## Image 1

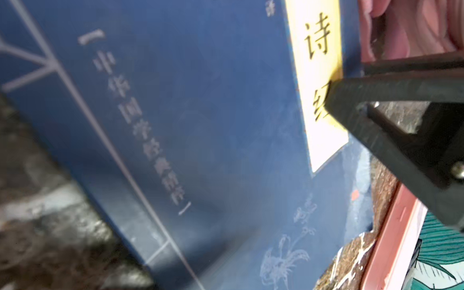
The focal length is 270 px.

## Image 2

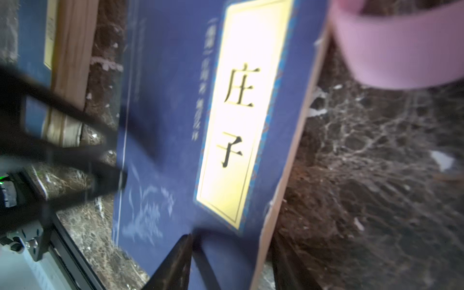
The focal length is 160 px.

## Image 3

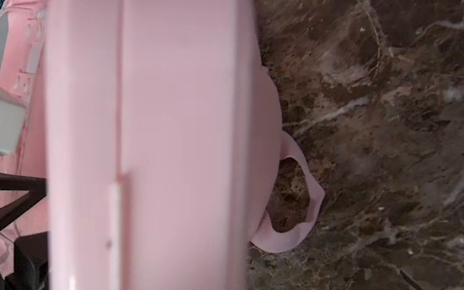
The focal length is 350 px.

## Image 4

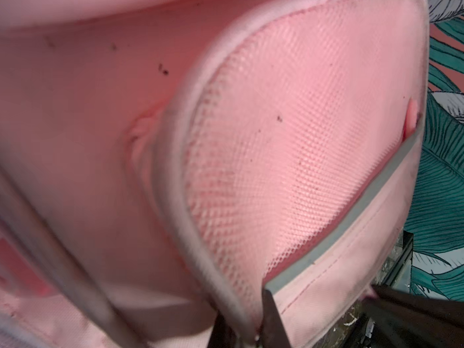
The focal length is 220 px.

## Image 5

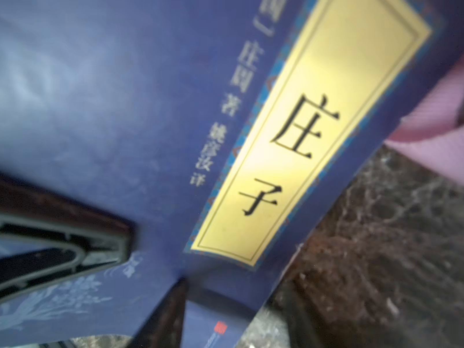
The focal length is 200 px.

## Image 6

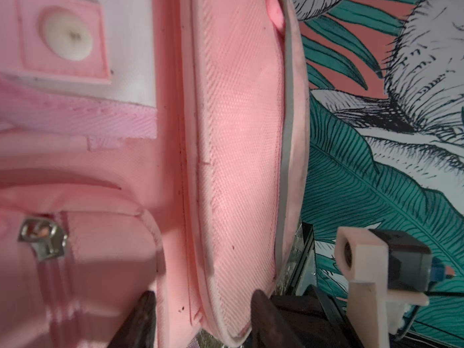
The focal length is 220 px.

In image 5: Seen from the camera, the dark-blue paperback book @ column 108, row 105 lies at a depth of 5.3 centimeters.
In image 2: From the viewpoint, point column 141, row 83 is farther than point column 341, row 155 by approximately 3.3 centimeters.
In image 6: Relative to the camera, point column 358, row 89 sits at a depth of 51.9 centimeters.
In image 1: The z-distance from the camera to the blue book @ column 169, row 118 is 7.8 centimeters.
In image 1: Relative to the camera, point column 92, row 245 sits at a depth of 7.6 centimeters.
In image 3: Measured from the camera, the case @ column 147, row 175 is 5.2 centimeters away.
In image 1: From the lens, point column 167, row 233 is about 8.6 centimeters away.
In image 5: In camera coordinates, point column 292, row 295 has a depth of 7.6 centimeters.
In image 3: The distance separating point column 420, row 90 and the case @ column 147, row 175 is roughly 22.0 centimeters.
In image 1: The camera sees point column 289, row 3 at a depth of 9.8 centimeters.
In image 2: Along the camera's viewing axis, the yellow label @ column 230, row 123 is 7.7 centimeters out.
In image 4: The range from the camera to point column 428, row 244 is 57.3 centimeters.
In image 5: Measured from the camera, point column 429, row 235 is 7.1 centimeters away.
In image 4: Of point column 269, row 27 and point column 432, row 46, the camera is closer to point column 269, row 27.
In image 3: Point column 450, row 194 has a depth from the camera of 22.2 centimeters.
